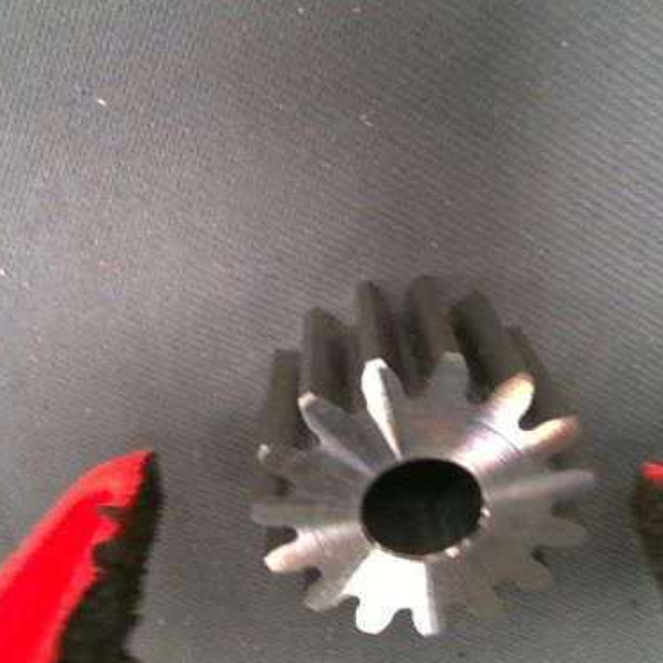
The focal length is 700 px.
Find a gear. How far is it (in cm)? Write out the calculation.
Position in the image: (421, 499)
Endpoints: (266, 432), (587, 489)
Apparent size = √((587 − 266)² + (489 − 432)²) = 326 px
Actual size ≈ 4.0 cm
Depth = focal length × actual size ÷ apparent size = 700 × 4.0 ÷ 326 = 8.6 cm
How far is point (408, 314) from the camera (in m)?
0.097
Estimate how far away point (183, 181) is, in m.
0.094
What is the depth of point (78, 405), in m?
0.107
